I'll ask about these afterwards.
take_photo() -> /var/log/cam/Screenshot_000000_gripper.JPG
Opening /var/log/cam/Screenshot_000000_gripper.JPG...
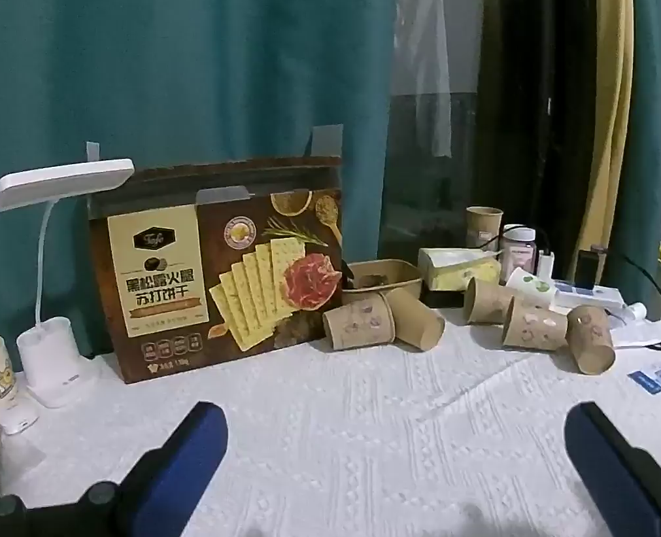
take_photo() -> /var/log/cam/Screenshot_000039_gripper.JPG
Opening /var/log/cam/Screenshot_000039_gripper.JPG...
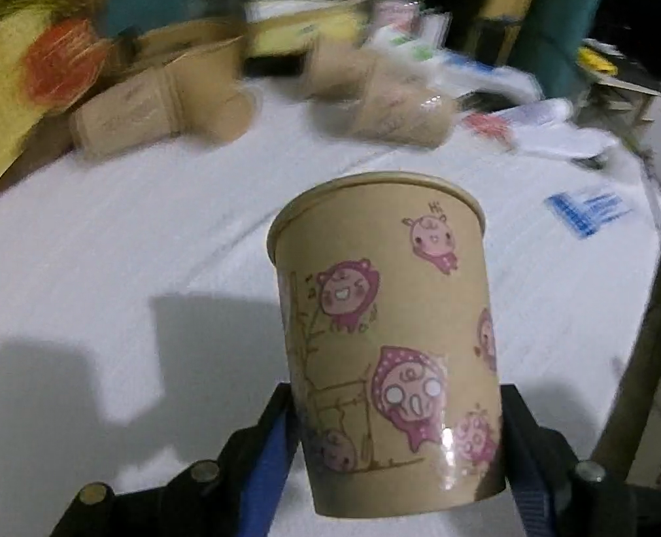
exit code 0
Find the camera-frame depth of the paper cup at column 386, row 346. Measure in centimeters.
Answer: 8.9cm.
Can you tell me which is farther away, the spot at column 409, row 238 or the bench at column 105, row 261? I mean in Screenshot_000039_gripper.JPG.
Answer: The bench at column 105, row 261.
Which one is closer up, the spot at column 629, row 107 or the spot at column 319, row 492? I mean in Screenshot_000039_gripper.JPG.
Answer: The spot at column 319, row 492.
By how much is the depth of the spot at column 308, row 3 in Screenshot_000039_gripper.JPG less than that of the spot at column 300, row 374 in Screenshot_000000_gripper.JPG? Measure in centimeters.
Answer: 11.6cm.
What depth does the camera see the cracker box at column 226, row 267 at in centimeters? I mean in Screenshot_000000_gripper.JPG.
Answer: 49.8cm.
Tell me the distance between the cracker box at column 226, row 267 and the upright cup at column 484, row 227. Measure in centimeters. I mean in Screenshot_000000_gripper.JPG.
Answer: 50.4cm.
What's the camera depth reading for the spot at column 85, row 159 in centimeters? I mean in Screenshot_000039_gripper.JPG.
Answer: 32.3cm.
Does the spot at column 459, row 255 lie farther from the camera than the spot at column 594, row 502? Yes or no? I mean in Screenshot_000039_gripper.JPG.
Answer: Yes.
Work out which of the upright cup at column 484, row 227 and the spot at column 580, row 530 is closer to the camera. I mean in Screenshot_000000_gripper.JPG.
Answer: The spot at column 580, row 530.
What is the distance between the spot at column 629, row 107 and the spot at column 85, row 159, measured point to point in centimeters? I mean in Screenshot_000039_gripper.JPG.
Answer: 161.5cm.
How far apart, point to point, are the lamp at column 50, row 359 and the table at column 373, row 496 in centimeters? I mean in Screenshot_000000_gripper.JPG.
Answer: 43.7cm.
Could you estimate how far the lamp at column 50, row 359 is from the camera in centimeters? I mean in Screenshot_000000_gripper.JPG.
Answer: 43.2cm.
